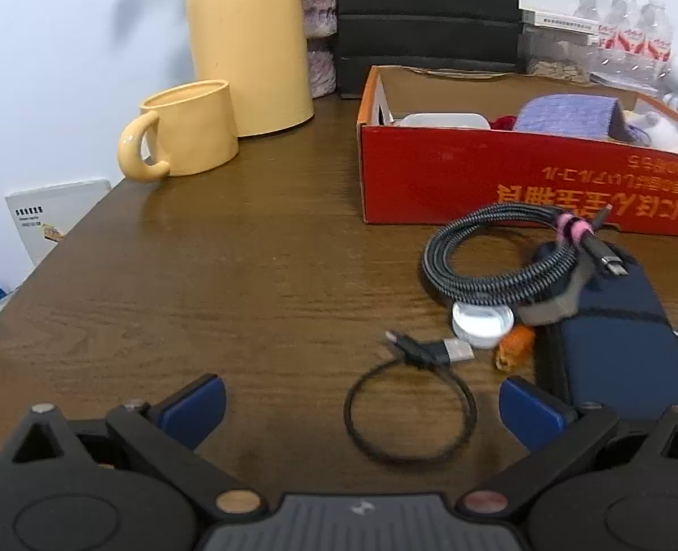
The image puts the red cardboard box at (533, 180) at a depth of 9.6 in.
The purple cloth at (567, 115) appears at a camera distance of 10.9 in.
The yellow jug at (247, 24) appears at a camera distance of 15.1 in.
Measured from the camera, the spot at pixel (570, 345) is 6.1 in away.
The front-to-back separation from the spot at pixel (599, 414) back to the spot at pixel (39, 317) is 5.9 in.
